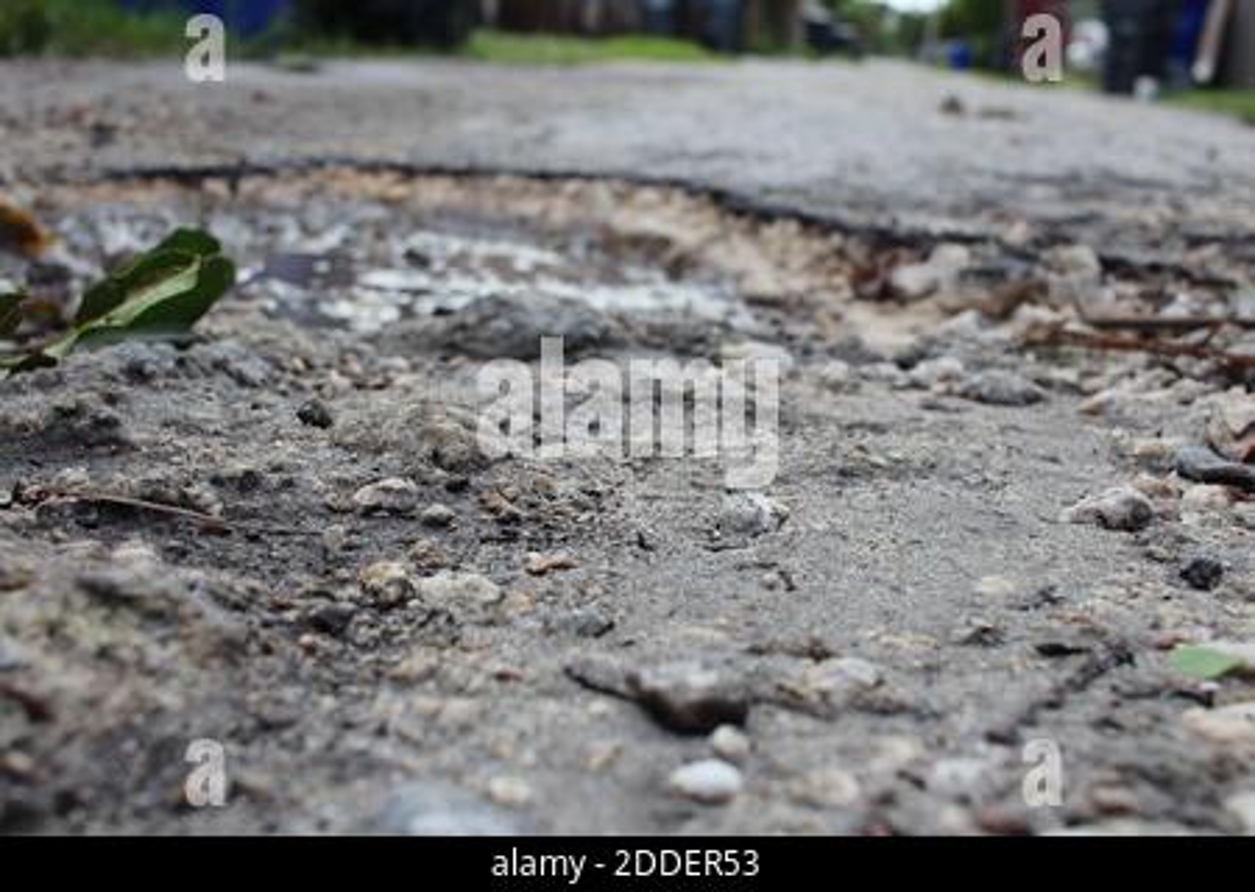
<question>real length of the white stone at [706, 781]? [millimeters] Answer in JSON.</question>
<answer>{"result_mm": 17}</answer>
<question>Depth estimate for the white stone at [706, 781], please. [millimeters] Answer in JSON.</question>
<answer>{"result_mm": 454}</answer>
